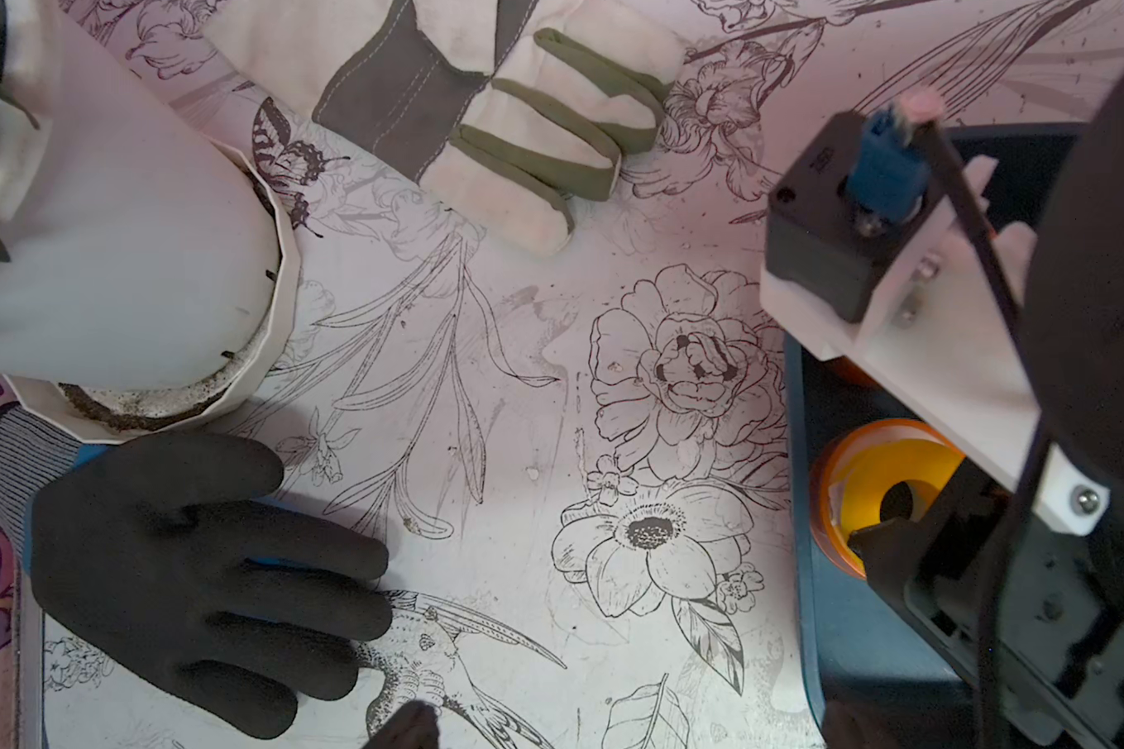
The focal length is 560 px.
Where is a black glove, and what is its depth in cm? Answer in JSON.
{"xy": [157, 536], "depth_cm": 26.7}
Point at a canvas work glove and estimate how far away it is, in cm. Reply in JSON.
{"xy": [499, 81], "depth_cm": 31.4}
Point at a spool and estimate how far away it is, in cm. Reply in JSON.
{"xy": [879, 477], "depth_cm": 22.9}
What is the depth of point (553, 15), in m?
0.32
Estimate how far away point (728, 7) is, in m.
0.32
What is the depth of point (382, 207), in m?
0.32
